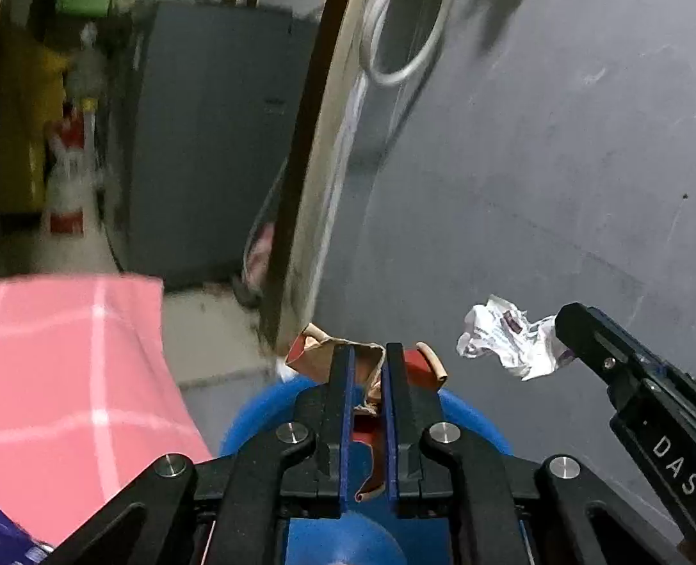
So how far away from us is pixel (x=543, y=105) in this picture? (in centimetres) 53.1 centimetres.
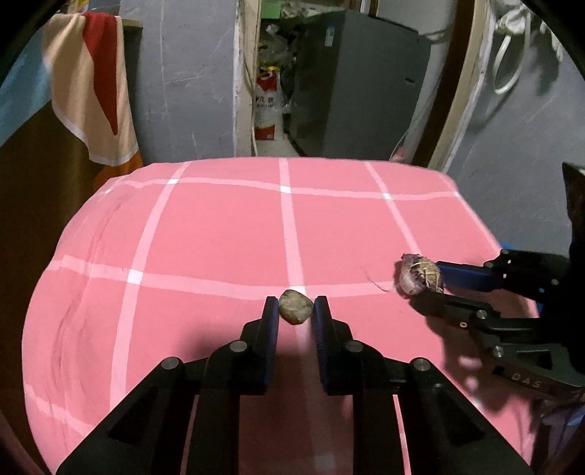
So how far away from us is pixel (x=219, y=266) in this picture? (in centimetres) 13.9 centimetres.
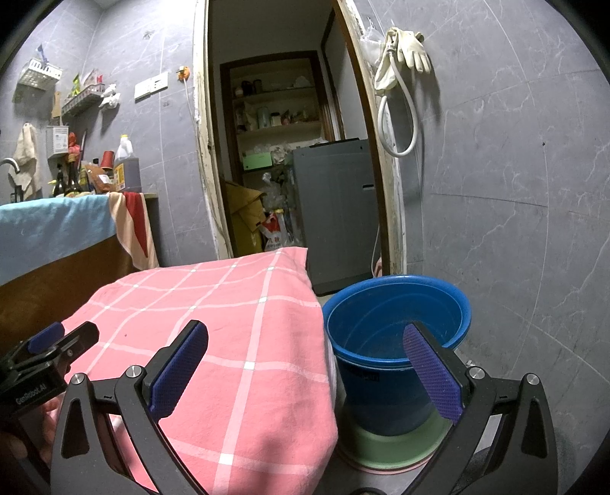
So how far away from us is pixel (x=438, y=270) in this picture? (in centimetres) 83.8 centimetres.
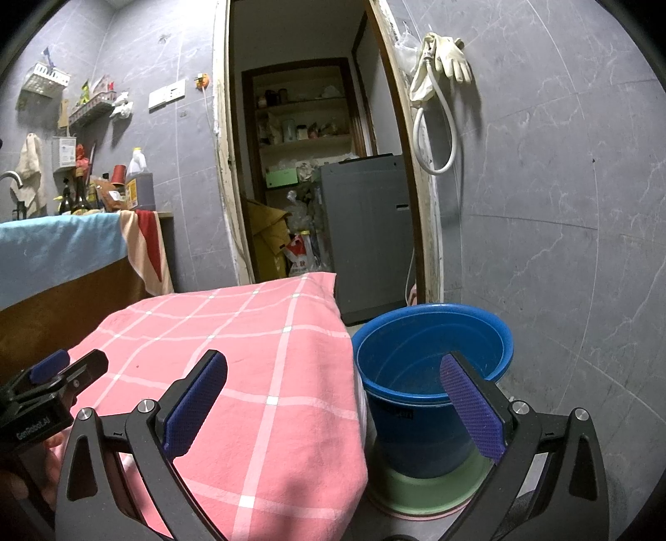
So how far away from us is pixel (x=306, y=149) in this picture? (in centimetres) 196.8 centimetres.
